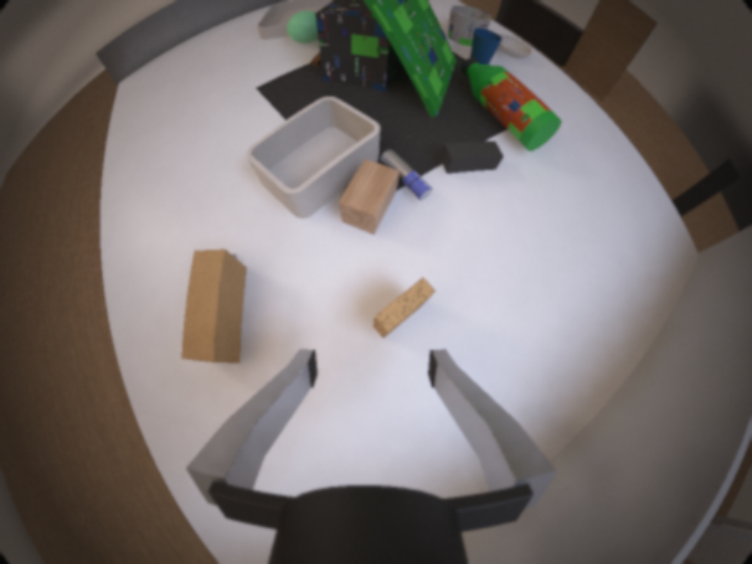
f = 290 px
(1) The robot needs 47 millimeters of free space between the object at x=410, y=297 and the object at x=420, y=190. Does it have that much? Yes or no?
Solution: Yes
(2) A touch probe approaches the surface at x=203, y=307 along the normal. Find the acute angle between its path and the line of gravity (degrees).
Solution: 0 degrees
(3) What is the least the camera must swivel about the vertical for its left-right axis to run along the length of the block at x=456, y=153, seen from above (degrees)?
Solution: 13 degrees
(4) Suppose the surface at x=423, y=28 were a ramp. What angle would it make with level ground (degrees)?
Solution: 58 degrees
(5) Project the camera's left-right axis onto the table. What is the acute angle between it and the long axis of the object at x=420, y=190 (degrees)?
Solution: 52 degrees
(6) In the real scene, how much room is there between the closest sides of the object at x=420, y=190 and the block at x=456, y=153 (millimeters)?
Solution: 35 millimeters
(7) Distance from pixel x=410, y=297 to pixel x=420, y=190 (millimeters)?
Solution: 131 millimeters
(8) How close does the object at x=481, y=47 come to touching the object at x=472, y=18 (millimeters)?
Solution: 43 millimeters
